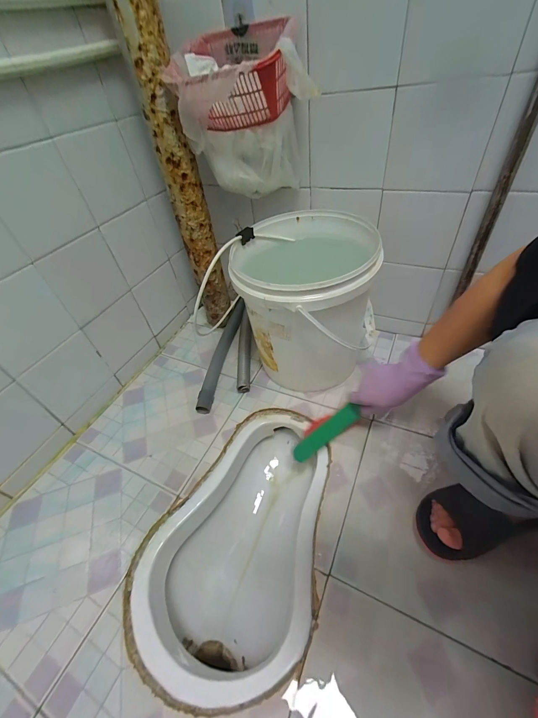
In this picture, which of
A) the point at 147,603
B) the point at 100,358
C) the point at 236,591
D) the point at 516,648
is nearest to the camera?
the point at 516,648

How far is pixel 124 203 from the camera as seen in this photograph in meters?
0.659

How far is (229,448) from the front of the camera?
2.102ft

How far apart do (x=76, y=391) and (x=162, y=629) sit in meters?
0.477

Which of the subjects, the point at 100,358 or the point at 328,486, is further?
the point at 100,358

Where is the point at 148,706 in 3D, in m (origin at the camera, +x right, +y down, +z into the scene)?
(-0.156, 0.449, 0.383)

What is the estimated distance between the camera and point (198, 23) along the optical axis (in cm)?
51.7

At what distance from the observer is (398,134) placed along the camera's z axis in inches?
22.04

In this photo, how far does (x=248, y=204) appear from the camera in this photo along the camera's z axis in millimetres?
714

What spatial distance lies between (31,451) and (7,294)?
31.8 cm

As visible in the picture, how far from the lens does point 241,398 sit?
718 millimetres

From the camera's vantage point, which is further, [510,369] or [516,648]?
[516,648]

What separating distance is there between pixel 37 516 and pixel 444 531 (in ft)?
2.324

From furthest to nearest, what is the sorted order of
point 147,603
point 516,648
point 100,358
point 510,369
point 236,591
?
point 100,358 > point 236,591 > point 147,603 > point 516,648 > point 510,369

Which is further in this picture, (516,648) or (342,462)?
(342,462)

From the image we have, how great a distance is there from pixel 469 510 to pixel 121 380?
2.530 feet

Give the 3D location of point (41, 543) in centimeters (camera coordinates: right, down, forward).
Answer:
(-40.4, 32.8, 52.6)

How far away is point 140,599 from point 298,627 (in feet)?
0.819

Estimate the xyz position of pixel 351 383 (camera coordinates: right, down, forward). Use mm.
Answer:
(190, 58, 685)

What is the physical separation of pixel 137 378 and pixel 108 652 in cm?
53.1

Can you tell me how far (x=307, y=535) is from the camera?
1.770ft

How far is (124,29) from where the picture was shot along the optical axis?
1.527 feet

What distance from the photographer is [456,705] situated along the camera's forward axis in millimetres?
358
